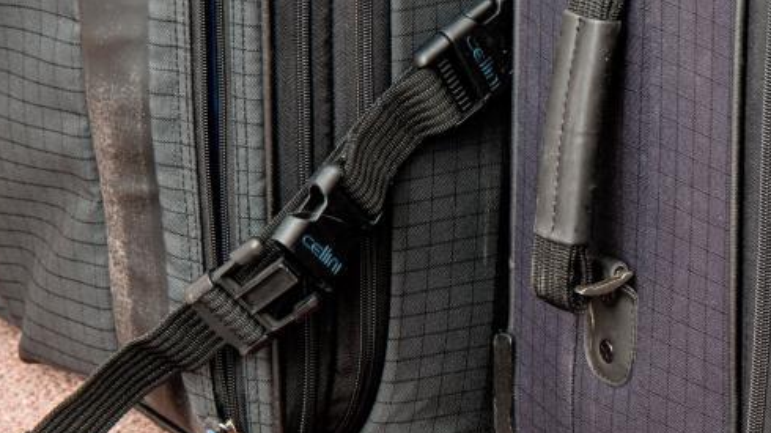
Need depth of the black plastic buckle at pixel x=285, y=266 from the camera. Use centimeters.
Estimated at 111 centimeters.
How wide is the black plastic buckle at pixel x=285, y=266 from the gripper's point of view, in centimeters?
I'd say 4 centimeters.
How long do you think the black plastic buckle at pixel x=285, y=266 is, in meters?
Roughly 0.08 meters at its longest.
